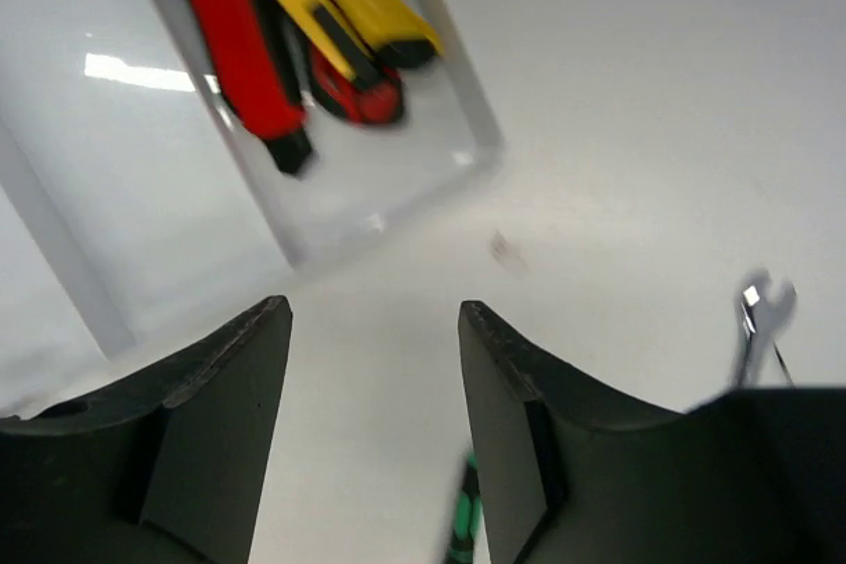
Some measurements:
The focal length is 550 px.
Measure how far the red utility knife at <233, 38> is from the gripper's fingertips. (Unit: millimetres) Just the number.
126
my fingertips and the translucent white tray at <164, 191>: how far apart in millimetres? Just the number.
129
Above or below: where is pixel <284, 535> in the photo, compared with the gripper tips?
below
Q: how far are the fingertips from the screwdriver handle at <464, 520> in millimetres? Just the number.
177
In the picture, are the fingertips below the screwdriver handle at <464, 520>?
no
